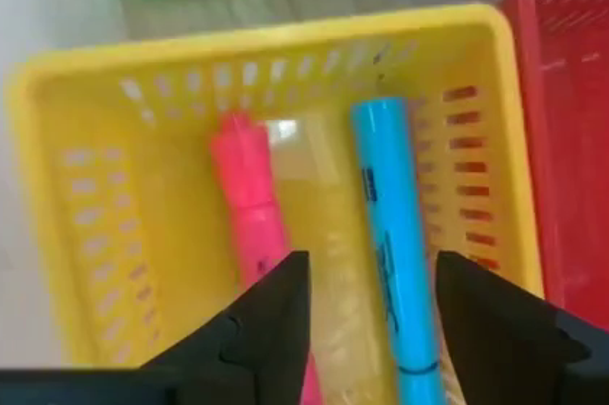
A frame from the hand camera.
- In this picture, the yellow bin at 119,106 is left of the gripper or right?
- Left
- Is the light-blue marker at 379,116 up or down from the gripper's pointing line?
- Up
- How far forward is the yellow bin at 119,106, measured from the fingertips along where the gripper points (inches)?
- About 0.8 inches
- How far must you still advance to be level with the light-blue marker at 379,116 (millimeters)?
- About 49 millimeters
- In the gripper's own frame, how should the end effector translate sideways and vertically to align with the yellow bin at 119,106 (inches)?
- 2.5 inches left, then 1.3 inches up
